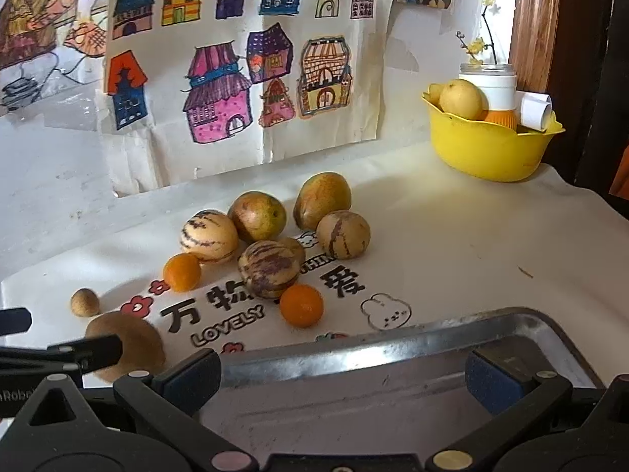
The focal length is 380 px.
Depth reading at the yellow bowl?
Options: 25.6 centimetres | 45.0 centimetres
45.0 centimetres
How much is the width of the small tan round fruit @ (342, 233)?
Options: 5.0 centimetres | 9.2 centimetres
5.0 centimetres
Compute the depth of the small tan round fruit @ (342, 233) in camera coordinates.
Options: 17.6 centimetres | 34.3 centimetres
34.3 centimetres
